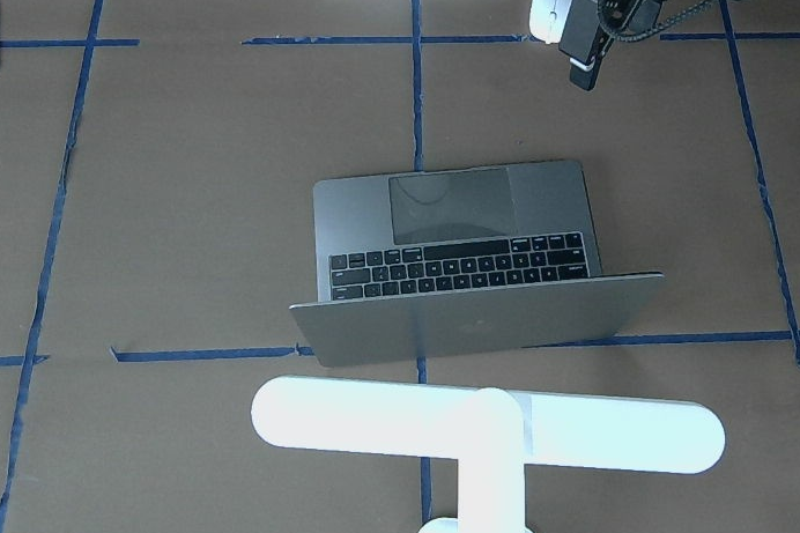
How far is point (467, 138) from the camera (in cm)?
94.3
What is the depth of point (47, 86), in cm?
94.9
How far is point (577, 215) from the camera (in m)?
0.897
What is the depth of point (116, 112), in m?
0.933
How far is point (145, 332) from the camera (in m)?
0.828
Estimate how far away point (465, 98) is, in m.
0.965
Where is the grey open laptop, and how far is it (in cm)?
(380, 280), 85.2 cm
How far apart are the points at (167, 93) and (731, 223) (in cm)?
67.9
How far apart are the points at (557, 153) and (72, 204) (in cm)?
54.9
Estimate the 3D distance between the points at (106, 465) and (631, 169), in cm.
64.0
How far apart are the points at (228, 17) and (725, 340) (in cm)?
71.4
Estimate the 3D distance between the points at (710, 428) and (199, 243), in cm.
61.2
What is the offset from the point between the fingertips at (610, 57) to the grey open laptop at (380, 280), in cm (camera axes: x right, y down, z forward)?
-21.6, 19.5, 17.6
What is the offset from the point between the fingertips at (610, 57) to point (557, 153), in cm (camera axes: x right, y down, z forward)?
-1.8, 4.9, 26.0
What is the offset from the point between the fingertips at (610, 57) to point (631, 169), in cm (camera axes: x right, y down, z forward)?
6.8, 6.8, 25.9
